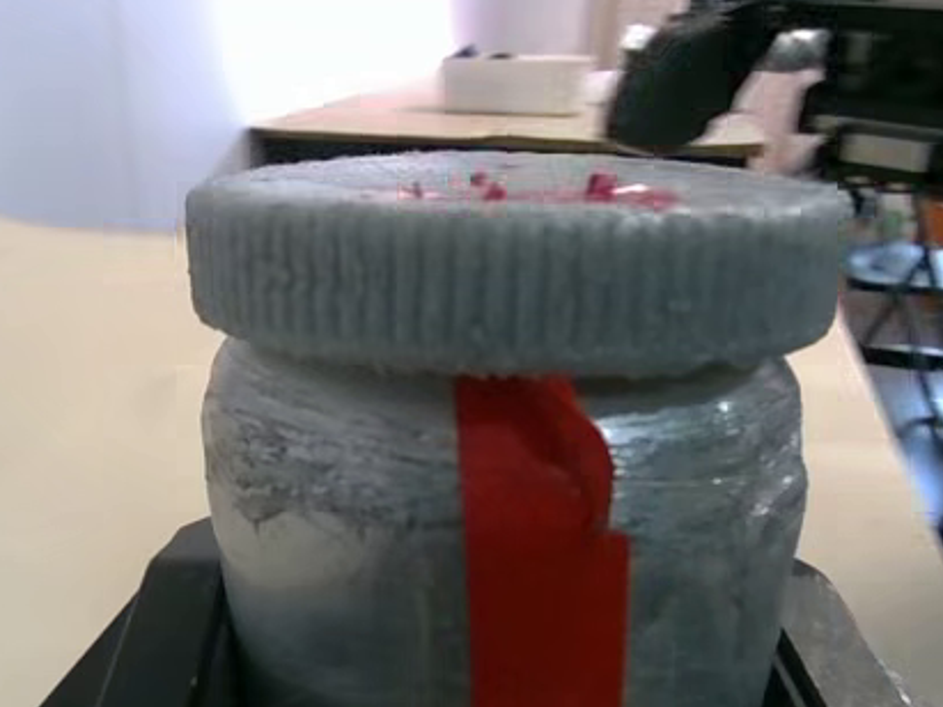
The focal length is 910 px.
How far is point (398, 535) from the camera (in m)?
0.06
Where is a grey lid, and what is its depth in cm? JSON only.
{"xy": [322, 258], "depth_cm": 5.7}
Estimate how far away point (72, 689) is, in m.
0.07
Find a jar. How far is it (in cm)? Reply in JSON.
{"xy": [368, 281], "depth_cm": 5.6}
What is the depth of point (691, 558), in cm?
5.9
